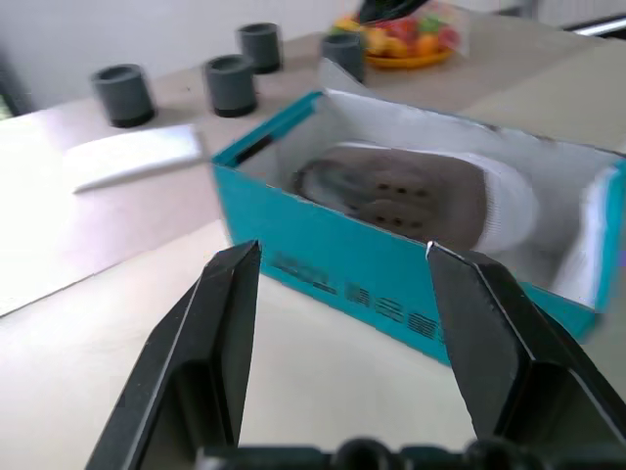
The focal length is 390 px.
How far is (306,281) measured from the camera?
26.3 cm

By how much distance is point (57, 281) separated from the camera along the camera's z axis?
0.308 meters

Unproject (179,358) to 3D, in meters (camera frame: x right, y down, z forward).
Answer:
(-0.021, 0.020, 0.061)

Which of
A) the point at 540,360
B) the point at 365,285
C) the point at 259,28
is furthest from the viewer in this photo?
the point at 259,28

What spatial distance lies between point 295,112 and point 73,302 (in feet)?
0.737

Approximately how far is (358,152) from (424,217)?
2.98 inches

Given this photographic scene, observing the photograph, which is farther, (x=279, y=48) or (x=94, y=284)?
(x=279, y=48)

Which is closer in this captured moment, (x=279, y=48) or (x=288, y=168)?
(x=288, y=168)

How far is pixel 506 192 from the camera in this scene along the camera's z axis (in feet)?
0.795

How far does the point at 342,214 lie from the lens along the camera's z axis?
203 mm

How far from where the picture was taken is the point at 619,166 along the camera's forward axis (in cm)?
22.4

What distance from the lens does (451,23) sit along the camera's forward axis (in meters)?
0.556

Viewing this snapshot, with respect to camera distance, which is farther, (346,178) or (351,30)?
(351,30)

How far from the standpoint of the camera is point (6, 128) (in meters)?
0.581

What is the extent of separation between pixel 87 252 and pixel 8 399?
0.131 m

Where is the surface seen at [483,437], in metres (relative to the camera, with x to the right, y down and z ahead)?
(0.032, 0.037, 0.071)

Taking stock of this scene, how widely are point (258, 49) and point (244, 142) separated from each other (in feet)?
1.101

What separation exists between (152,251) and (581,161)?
32.2cm

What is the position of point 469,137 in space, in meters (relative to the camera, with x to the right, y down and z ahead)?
(0.109, -0.069, 0.266)

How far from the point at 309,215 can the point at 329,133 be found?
0.468ft

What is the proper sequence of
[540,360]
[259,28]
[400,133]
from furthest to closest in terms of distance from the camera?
[259,28], [400,133], [540,360]

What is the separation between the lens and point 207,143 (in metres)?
0.454

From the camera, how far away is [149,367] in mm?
62
